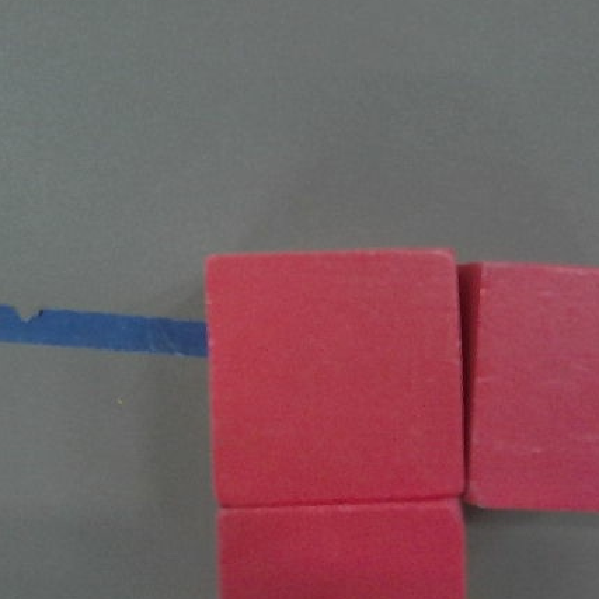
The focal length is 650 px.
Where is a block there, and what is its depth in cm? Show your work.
Location: (340, 573)
Edges: (219, 569), (465, 569)
Span in pixels = 465 - 219 = 246 px
Real span ≈ 5.0 cm
Depth = focal length × real span / span in pixels = 650 × 5.0 / 246 = 13.2 cm
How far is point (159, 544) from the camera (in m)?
0.178
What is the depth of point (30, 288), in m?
0.176
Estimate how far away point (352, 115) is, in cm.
17.8
